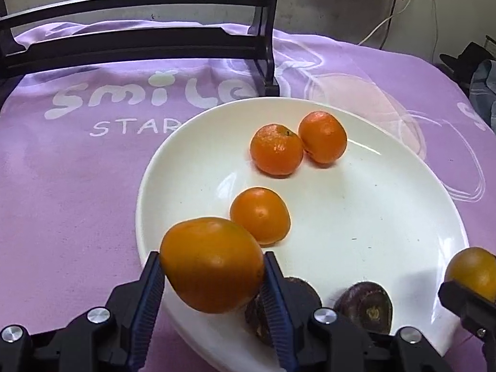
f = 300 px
- the orange fruit at column 210, row 258, width
Tell me briefly.
- The orange fruit at column 210, row 258 measures 36 mm across.
- checking depth order, the orange fruit at column 210, row 258 or the white plate nearer the camera? Answer in a sentence.
- Of the orange fruit at column 210, row 258 and the white plate, the shallower in depth is the orange fruit.
- What's the length of the vector from the white plate at column 373, row 217 to the orange fruit at column 210, row 258? Answer in a sentence.
- The vector from the white plate at column 373, row 217 to the orange fruit at column 210, row 258 has a length of 177 mm.
